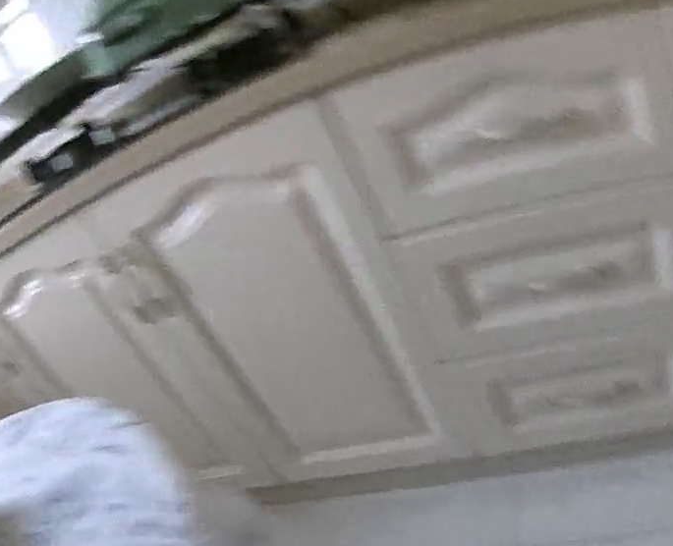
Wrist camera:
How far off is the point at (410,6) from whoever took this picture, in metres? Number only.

0.783

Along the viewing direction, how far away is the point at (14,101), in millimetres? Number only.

954

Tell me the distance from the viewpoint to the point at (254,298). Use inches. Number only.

34.6

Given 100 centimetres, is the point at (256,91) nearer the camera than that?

Yes.

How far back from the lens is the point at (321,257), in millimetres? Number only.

817

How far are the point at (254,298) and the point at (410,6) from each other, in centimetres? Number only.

47.1

